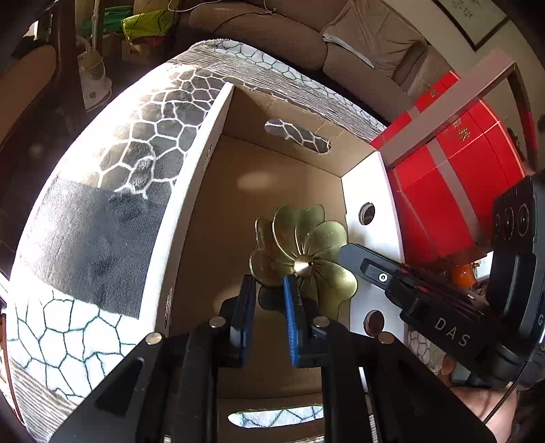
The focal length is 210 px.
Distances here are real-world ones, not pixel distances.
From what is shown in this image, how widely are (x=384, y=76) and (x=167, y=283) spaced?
4.275ft

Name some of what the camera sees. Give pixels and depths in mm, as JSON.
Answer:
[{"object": "blanket", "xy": [112, 191], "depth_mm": 141}, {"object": "brass flower ornament", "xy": [303, 252], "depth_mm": 147}, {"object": "open cardboard box", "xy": [218, 204], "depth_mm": 176}]

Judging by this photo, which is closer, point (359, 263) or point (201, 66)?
point (359, 263)

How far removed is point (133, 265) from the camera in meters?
0.131

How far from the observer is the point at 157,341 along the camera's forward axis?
6.3cm

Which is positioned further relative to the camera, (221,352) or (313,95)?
(313,95)

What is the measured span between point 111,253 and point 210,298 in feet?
0.283

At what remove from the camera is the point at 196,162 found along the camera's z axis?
4.30 inches

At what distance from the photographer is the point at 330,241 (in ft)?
0.499

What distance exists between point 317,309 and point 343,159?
19.1 centimetres

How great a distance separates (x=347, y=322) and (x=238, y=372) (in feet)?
0.376

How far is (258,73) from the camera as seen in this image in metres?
0.294

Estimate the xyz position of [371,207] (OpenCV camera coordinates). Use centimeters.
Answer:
(10.3, -2.2, 19.9)

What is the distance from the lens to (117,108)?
0.167 meters

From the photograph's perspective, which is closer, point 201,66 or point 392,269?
point 392,269

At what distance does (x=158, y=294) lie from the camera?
7.8 cm

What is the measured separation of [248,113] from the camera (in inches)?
7.21

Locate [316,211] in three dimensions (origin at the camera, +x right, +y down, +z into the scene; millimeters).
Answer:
(34, -13, 155)
